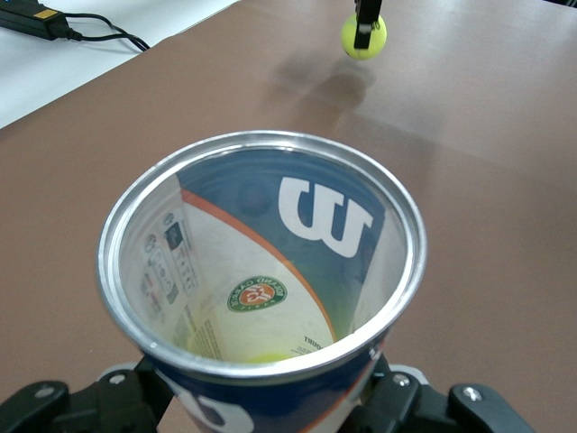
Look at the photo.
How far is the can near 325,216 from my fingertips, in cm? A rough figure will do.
Looks like 7 cm.
